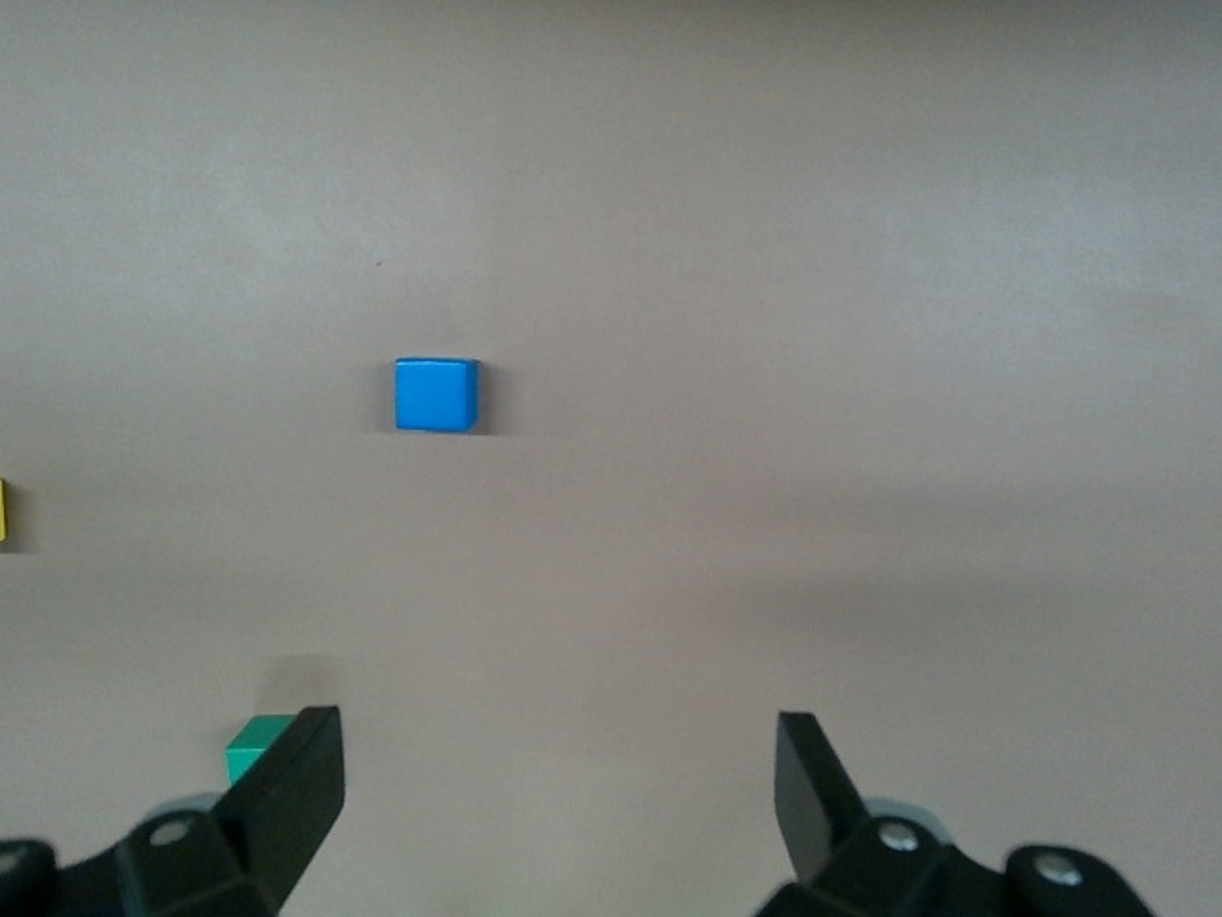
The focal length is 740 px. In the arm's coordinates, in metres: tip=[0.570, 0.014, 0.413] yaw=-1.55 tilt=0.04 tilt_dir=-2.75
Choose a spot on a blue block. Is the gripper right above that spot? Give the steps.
Blue block: at (434, 386)
Going straight down, the gripper lands at: (589, 458)
Gap right in the image: about -0.107 m
Gap up in the image: about 0.059 m
Image right, in the arm's axes = (cos(yaw), sin(yaw)) = (cos(-1.55), sin(-1.55)) = (0.021, -1.000)
Image up, in the arm's axes = (-sin(yaw), cos(yaw)) = (1.000, 0.021)
Move = gap right * image right + gap up * image up = -0.107 * (0.021, -1.000) + 0.059 * (1.000, 0.021) = (0.057, 0.108) m
New position = tip + move = (0.570, 0.014) + (0.057, 0.108) = (0.627, 0.122) m
Length of the move = sqrt(0.057^2 + 0.108^2) = 0.122 m
Lined up (within 0.02 m)? 0.122 >= 0.02, so no
